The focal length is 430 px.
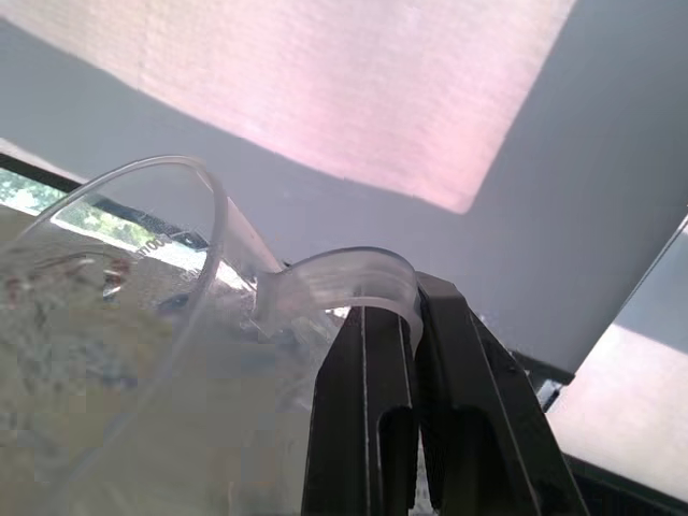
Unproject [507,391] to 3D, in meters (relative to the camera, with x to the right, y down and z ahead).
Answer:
(0.026, 0.020, 0.064)

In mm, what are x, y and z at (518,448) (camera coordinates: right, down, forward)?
(25, 26, 58)

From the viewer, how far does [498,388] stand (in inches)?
2.53

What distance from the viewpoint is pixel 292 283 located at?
79 mm

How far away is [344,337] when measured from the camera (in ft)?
0.24

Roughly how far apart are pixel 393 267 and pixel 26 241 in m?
0.15

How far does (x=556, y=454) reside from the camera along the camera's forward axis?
61mm

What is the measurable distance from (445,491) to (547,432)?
0.060ft

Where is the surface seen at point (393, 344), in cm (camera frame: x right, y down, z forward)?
(0.9, 1.5, 7.2)

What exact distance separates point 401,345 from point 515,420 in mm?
21

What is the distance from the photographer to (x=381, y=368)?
0.07m

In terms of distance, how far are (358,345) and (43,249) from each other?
14.3 centimetres

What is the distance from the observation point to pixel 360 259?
7.8cm

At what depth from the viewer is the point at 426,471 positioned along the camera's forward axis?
0.236 feet

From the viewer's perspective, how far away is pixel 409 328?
0.08m

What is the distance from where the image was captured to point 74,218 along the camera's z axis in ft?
0.54
